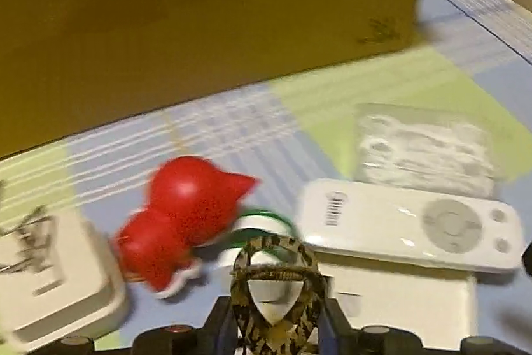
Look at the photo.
[request] If you numbered the remote and the red toy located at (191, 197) from left to right, which would get number 1: the remote or the red toy?
[reply] the red toy
[request] If the robot shifts sideways to the camera's left, does it go toward or away from the remote?
[reply] away from
